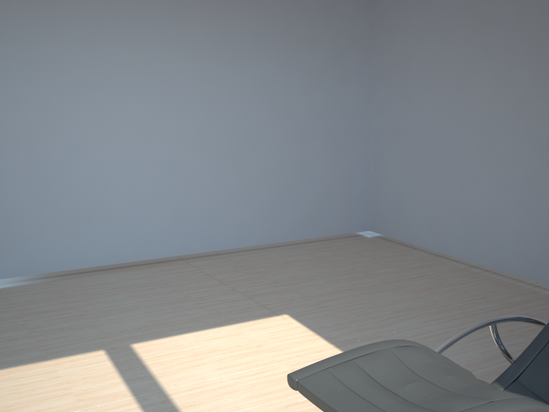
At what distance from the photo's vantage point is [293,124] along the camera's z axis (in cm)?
723

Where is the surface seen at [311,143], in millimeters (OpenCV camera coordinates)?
(391, -659, 7370)

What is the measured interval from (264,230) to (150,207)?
1273 mm

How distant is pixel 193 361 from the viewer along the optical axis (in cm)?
435

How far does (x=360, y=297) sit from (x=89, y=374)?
2.34 meters

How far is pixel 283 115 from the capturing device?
7.15 metres

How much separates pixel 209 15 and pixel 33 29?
1.60m

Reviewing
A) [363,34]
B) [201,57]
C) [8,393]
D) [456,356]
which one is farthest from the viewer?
[363,34]

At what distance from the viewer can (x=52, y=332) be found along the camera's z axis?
4859mm

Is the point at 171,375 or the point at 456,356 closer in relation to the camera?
the point at 171,375

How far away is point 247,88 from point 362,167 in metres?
1.69

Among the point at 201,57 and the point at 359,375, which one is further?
the point at 201,57

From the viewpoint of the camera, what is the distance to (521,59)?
5.89m

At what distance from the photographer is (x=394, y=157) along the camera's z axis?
7457 millimetres

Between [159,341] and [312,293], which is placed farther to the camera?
[312,293]

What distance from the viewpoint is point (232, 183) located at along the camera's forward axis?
275 inches

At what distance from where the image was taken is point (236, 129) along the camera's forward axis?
6.91 metres

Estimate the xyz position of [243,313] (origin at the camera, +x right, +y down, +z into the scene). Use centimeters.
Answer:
(-24, 81, 524)

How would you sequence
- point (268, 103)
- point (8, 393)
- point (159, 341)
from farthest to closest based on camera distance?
point (268, 103) → point (159, 341) → point (8, 393)

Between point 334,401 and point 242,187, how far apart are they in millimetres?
4837

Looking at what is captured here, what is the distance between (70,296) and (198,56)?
2.51 m

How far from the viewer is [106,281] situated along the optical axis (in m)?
6.08

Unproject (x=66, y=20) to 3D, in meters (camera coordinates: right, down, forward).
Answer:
(-1.75, -1.56, 5.95)
